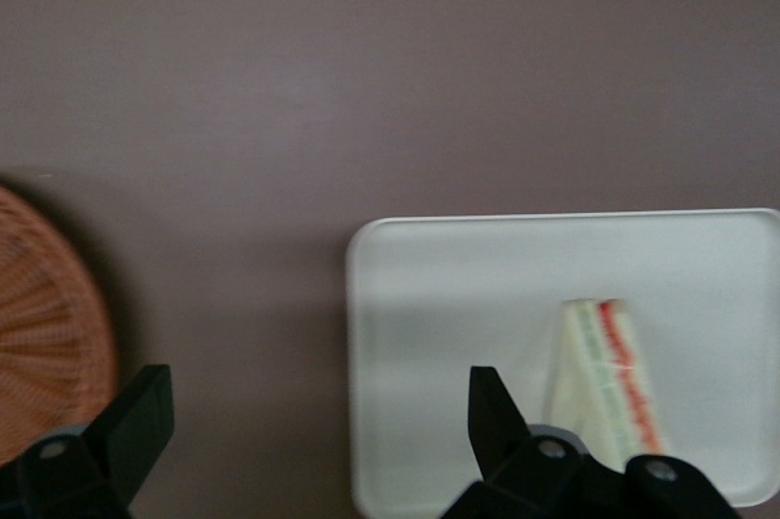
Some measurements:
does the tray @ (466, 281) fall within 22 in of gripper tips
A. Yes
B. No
A.
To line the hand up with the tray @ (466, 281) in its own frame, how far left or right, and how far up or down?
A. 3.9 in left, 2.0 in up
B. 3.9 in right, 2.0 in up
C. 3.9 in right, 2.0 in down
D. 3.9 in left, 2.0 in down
C.
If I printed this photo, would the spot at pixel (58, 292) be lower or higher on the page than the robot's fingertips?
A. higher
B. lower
A.
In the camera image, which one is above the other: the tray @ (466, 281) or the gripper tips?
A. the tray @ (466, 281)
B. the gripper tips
A.
